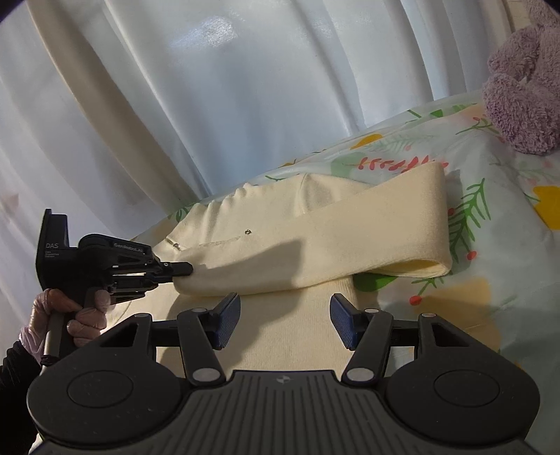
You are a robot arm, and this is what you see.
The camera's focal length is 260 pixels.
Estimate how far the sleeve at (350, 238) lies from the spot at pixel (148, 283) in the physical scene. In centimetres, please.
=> 22.7 centimetres.
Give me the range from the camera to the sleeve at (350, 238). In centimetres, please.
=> 22.4 centimetres.
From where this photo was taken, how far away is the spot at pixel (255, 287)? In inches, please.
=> 10.0 inches.
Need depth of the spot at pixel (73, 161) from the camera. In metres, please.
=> 0.468 metres.
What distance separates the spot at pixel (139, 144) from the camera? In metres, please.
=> 0.477 metres.
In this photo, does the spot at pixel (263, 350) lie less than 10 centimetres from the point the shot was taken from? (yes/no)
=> No.
